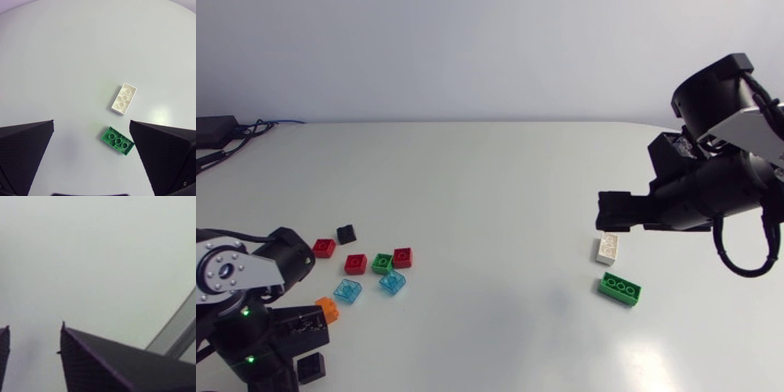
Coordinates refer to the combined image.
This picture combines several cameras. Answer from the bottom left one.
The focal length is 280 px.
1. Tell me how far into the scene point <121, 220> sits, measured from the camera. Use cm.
12.5 cm
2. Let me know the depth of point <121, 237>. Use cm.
12.9 cm
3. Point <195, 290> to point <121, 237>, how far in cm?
5.9 cm
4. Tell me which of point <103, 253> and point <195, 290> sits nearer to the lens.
point <103, 253>
